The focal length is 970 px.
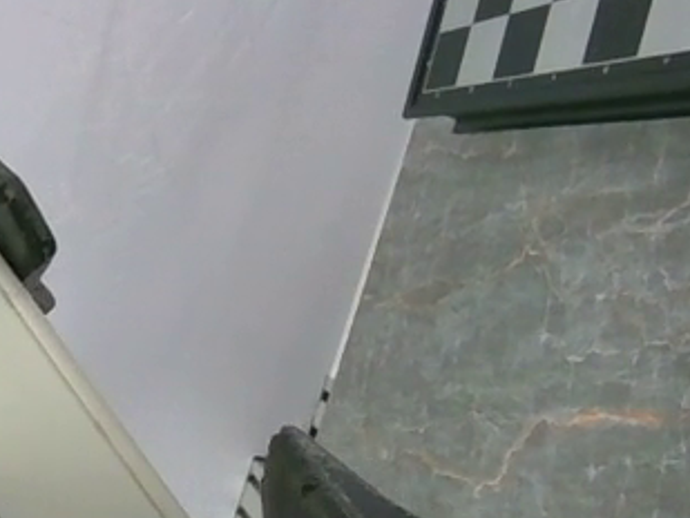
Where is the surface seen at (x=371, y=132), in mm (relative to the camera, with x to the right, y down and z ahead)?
(16, -95, 771)

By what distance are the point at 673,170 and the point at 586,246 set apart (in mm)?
55

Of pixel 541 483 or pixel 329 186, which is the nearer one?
pixel 541 483

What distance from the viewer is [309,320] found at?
780 millimetres

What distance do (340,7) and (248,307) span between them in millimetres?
231

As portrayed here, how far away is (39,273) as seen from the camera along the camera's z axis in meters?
0.137

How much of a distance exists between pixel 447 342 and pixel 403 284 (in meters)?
0.073

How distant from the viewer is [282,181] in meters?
0.749

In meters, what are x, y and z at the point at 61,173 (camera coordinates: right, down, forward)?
(-0.203, -0.064, 0.680)

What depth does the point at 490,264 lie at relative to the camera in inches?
22.52

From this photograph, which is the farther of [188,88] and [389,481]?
[188,88]

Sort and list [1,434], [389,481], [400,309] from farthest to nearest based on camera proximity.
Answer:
[400,309] → [389,481] → [1,434]

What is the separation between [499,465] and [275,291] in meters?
0.288

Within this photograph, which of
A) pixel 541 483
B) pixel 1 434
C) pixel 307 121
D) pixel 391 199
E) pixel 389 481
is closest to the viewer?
pixel 1 434

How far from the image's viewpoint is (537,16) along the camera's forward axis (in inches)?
20.69

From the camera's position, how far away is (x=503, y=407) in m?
0.531

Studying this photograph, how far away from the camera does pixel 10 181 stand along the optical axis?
0.137 metres

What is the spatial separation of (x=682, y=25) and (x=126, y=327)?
43.4 centimetres

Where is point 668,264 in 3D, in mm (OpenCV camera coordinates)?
(133, 4, 459)

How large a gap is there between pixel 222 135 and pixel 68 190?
0.122 m

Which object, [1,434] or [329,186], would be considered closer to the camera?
[1,434]

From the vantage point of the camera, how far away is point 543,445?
496 millimetres

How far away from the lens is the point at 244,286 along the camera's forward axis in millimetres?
753
